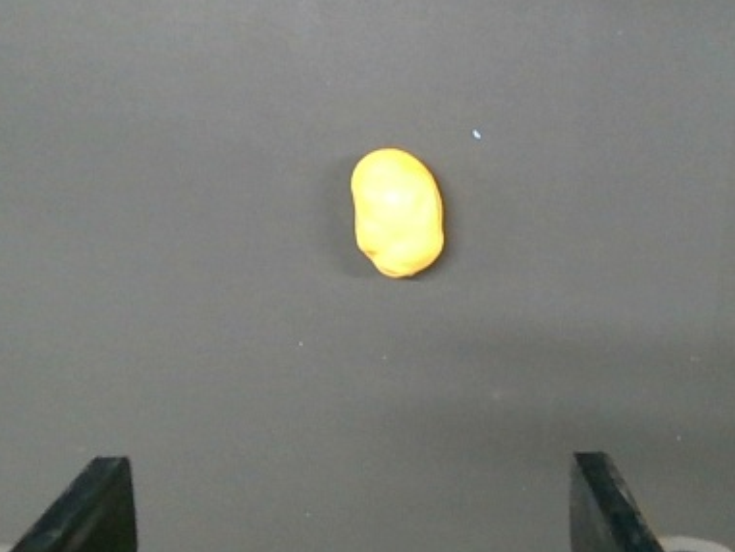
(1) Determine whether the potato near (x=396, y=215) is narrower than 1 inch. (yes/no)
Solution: no
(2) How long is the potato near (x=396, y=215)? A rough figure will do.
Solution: around 4 inches
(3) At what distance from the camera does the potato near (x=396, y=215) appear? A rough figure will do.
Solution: around 21 inches
